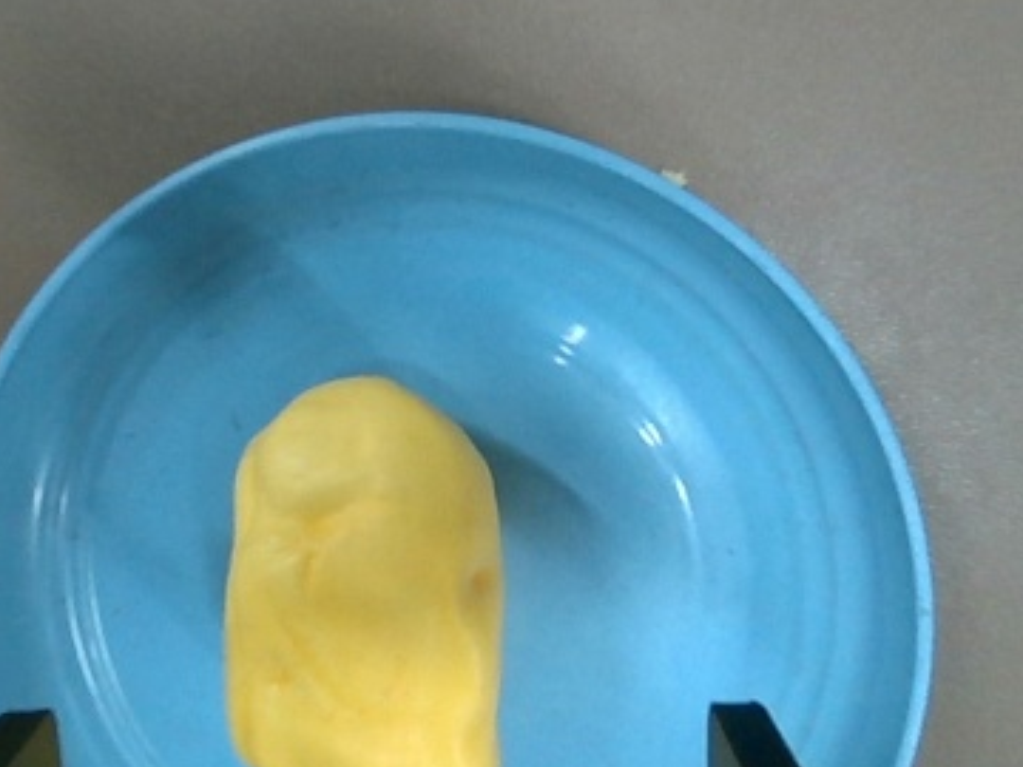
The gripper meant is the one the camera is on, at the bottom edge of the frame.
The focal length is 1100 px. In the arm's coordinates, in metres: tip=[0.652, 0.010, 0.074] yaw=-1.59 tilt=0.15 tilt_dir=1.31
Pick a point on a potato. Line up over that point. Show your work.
Potato: pixel (362, 626)
Going straight down, the gripper lands at: (412, 682)
Gap right in the image: about -0.008 m
Gap up in the image: about 0.010 m
Image right, in the arm's axes = (cos(yaw), sin(yaw)) = (cos(-1.59), sin(-1.59)) = (-0.019, -1.000)
Image up, in the arm's axes = (-sin(yaw), cos(yaw)) = (1.000, -0.019)
Move = gap right * image right + gap up * image up = -0.008 * (-0.019, -1.000) + 0.010 * (1.000, -0.019) = (0.010, 0.008) m
Goal = tip + move = (0.652, 0.010) + (0.010, 0.008) = (0.662, 0.018) m
Distance to move = sqrt(0.010^2 + 0.008^2) = 0.013 m
Lined up before moving (within 0.02 m)? 0.013 < 0.02, so yes
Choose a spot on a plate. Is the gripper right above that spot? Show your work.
Plate: pixel (737, 475)
Going straight down, the gripper lands at: (412, 682)
Gap right in the image: about 0.058 m
Gap up in the image: about 0.027 m
Image right, in the arm's axes = (cos(yaw), sin(yaw)) = (cos(-1.59), sin(-1.59)) = (-0.019, -1.000)
Image up, in the arm's axes = (-sin(yaw), cos(yaw)) = (1.000, -0.019)
Move = gap right * image right + gap up * image up = 0.058 * (-0.019, -1.000) + 0.027 * (1.000, -0.019) = (0.026, -0.059) m
Goal = tip + move = (0.652, 0.010) + (0.026, -0.059) = (0.678, -0.049) m
Distance to move = sqrt(0.026^2 + (-0.059)^2) = 0.064 m
Lined up (within 0.02 m)? 0.064 >= 0.02, so no
